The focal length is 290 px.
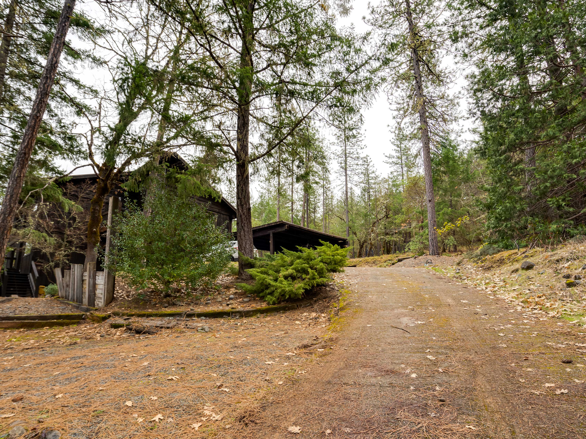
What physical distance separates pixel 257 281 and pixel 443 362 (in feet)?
15.2

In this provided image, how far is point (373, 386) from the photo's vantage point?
3.01 metres

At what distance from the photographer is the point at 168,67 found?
8.01m

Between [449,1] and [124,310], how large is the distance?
16.9 m

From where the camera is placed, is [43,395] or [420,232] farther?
[420,232]

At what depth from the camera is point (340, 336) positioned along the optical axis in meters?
4.77

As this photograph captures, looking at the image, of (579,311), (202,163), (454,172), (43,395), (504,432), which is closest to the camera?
(504,432)

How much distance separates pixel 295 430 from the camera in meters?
2.35

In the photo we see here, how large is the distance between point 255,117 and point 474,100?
8432 mm

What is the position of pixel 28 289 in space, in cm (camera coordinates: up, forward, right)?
(-348, 1426, -1306)

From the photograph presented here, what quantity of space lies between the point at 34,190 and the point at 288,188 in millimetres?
9191

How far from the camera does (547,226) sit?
9448 mm

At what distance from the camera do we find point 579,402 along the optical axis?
2.59m

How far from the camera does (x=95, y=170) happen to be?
9.15m

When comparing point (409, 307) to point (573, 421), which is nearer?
point (573, 421)

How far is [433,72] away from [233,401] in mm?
18871

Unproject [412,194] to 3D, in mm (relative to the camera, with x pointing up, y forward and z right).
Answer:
(2294, 27126, 10870)

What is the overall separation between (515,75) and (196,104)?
10.4m

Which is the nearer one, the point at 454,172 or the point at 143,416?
the point at 143,416

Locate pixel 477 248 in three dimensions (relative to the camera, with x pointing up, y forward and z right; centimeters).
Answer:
(-158, 1606, 993)

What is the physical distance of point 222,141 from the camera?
8.47 m

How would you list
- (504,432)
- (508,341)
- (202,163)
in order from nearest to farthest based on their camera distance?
(504,432) → (508,341) → (202,163)

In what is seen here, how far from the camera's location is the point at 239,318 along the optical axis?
21.8 ft
